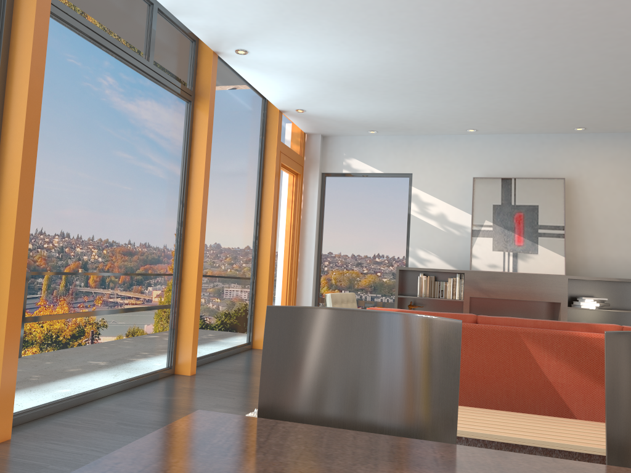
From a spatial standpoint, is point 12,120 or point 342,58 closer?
point 12,120

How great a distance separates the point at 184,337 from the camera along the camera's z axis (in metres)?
5.19

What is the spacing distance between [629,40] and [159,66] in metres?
4.04

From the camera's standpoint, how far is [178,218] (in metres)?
5.22

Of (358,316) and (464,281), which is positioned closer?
(358,316)

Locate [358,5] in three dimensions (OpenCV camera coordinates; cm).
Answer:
(34, -177, 429)

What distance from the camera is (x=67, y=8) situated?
3661 mm

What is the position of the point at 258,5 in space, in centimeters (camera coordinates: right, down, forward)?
(-46, -181, 437)

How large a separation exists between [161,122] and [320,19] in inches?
65.3

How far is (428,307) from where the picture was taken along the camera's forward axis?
7.77m

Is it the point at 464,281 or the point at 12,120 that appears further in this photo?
the point at 464,281

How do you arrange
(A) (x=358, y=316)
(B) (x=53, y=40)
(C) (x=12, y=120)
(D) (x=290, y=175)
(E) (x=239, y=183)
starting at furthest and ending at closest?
(D) (x=290, y=175) > (E) (x=239, y=183) > (B) (x=53, y=40) > (C) (x=12, y=120) > (A) (x=358, y=316)

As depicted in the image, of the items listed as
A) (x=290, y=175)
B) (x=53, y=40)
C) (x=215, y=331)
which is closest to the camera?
(x=53, y=40)

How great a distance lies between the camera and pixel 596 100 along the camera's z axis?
6.17 meters

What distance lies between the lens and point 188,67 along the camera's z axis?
5.31 m

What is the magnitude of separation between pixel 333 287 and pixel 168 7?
497 cm

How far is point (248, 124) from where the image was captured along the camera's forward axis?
22.2 feet

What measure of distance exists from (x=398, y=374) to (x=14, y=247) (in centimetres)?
261

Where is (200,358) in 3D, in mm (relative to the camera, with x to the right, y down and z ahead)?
(-1207, 1335, 5740)

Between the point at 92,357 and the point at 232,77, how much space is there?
3.56m

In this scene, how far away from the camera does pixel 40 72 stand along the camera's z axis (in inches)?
127

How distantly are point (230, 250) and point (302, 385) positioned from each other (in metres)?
5.09

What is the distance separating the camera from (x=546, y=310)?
271 inches
